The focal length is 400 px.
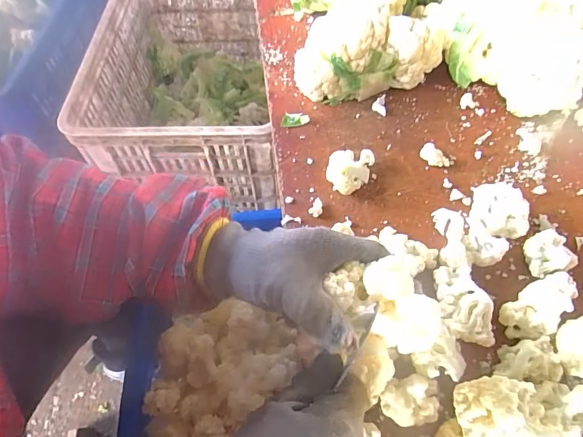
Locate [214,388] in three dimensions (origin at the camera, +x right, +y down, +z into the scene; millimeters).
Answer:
(-81, 179, 425)

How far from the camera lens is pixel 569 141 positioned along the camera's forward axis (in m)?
0.49

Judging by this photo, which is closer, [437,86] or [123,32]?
[437,86]

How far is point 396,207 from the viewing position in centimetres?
44.7

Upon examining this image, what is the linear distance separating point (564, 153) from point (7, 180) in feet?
1.82

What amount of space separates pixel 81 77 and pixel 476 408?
2.402 feet

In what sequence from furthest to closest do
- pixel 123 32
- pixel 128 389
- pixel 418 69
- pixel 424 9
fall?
1. pixel 123 32
2. pixel 128 389
3. pixel 424 9
4. pixel 418 69

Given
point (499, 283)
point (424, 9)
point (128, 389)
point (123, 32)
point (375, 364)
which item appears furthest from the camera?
point (123, 32)

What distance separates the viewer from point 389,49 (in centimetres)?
49.4

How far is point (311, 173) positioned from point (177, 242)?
9.47 inches

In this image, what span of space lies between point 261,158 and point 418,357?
44.5 cm

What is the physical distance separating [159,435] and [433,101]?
511 millimetres

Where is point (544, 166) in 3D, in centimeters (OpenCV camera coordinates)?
(29.0, -6.0, 46.5)

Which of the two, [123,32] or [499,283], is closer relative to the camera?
[499,283]

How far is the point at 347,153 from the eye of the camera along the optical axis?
470mm

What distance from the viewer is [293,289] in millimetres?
251

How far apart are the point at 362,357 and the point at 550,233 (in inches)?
9.74

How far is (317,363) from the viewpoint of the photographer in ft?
0.85

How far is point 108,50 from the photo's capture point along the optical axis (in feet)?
2.51

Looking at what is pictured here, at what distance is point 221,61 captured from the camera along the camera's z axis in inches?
41.16

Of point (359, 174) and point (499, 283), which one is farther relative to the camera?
point (359, 174)

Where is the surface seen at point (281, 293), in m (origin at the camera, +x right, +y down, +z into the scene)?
(-0.006, 0.046, 0.251)

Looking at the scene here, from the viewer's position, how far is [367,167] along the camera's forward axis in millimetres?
463
